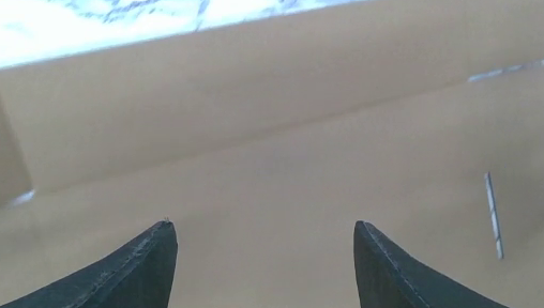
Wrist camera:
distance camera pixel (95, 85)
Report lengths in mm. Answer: Somewhere near 227 mm.
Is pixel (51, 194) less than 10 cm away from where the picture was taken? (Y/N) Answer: N
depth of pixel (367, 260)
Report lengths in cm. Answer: Around 12.0 cm.
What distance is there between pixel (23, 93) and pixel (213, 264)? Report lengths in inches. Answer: Approximately 4.9 in.
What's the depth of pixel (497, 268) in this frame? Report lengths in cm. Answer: Its depth is about 30.2 cm.
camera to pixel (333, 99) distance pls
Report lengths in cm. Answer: About 26.4 cm from the camera.
